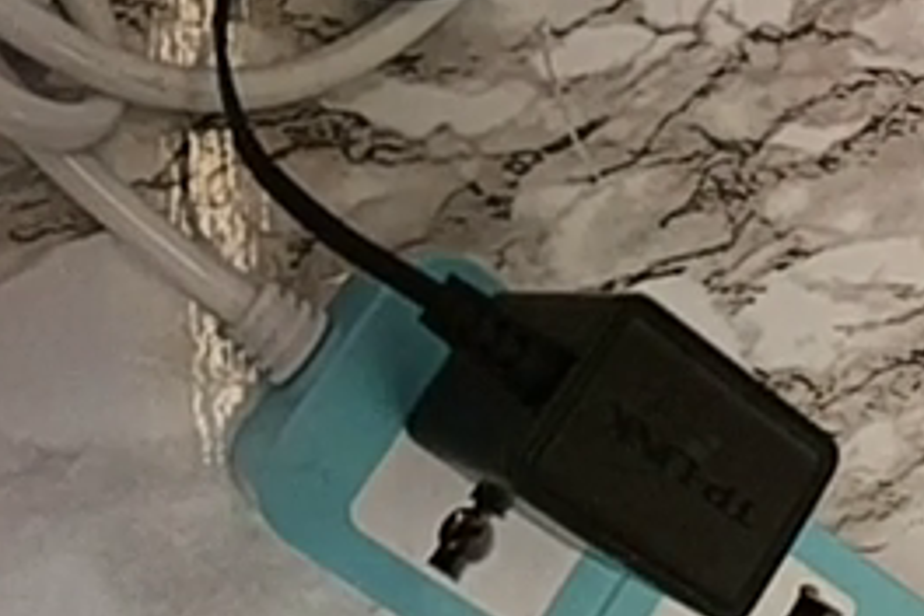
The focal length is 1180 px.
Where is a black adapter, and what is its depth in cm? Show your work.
Position in the image: (624, 428)
Endpoints: (571, 529), (692, 332)
Apparent size = sqrt((692 - 571)**2 + (529 - 332)**2) = 231 px
Physical size ~ 2.5 cm
Depth = focal length * physical size / apparent size = 1180 * 2.5 / 231 = 12.8 cm
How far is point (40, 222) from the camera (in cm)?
17.1
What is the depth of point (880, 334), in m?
0.233
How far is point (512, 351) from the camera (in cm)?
12.7
